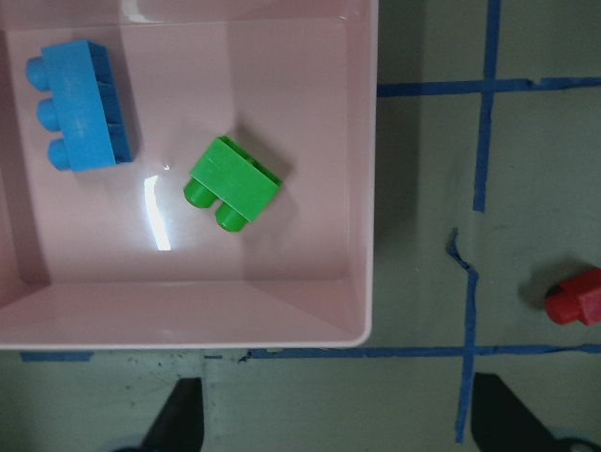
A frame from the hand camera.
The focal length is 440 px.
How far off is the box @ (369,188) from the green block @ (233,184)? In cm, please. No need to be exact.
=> 12 centimeters.
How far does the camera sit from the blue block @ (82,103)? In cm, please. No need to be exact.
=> 34 centimeters.
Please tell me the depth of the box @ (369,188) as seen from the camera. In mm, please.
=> 279 millimeters.
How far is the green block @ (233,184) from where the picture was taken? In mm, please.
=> 347 millimeters.
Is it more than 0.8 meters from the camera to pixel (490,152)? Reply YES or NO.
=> NO.
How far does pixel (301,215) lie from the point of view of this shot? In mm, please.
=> 386 millimeters.
